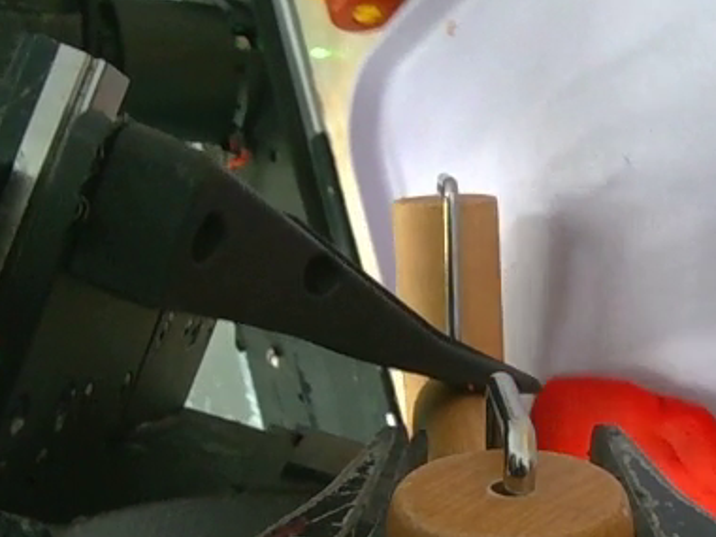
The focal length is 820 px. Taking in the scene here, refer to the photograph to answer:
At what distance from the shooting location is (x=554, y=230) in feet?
0.796

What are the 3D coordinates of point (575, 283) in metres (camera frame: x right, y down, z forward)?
(0.064, 0.004, 0.236)

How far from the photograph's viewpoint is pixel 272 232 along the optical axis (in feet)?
0.436

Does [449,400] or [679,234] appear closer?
[449,400]

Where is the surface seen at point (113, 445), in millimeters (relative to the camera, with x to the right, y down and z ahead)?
(-43, 33, 159)

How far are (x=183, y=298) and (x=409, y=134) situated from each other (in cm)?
19.6

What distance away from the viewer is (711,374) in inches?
7.68

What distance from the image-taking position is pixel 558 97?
0.779 feet

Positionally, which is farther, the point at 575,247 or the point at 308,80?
the point at 308,80

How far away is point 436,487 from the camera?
10.2 cm

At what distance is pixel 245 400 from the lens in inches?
17.58

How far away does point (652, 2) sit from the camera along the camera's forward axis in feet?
0.675

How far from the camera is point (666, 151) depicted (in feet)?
0.670

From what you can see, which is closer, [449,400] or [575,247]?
[449,400]

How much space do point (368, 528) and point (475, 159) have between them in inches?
7.54

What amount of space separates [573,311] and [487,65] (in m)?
0.086
